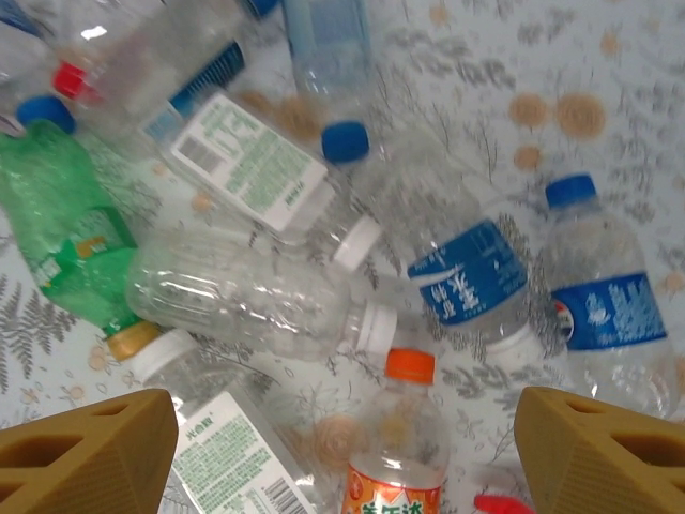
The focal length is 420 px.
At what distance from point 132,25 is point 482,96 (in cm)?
26.0

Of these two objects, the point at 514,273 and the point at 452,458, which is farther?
the point at 452,458

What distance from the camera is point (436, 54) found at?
0.331m

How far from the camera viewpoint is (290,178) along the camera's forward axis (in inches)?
10.72

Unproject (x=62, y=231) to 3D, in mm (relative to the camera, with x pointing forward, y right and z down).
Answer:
(252, -170, -15)

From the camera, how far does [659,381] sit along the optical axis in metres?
0.242

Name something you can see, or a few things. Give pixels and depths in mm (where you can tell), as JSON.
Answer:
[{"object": "orange-capped bottle", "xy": [398, 450], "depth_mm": 256}, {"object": "clear white-capped bottle", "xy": [252, 299]}]

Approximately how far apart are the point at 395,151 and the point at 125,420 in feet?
0.828

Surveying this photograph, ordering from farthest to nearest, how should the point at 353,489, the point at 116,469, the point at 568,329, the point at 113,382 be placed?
the point at 113,382, the point at 568,329, the point at 353,489, the point at 116,469

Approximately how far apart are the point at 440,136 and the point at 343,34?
0.103 meters

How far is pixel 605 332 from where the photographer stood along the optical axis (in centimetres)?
25.1

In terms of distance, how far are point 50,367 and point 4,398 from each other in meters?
0.036

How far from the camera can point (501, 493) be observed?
0.938 feet

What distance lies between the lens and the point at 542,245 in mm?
311

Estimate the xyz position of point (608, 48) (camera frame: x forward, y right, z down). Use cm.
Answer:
(33.4, 21.2, -16.6)

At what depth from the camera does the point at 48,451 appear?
0.237 feet

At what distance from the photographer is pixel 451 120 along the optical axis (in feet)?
1.061

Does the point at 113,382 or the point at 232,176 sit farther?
the point at 113,382
